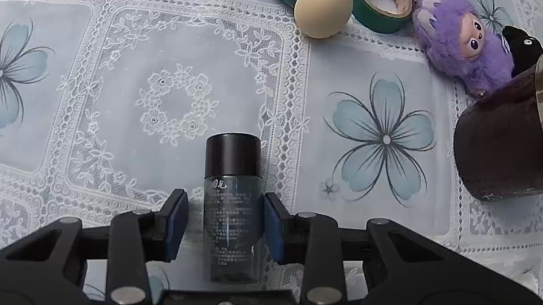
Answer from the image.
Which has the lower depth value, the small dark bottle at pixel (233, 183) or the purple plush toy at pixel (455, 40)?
Closer: the small dark bottle
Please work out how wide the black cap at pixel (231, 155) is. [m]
I'd estimate 0.025 m.
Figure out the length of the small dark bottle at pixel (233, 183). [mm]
I'd guess 67 mm.
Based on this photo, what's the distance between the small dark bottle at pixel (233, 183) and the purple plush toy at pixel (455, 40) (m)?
Approximately 0.165 m.
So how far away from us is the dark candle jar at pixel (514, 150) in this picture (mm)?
The dark candle jar at pixel (514, 150) sits about 129 mm away.
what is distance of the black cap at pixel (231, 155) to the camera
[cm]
It's 14.8 cm away.
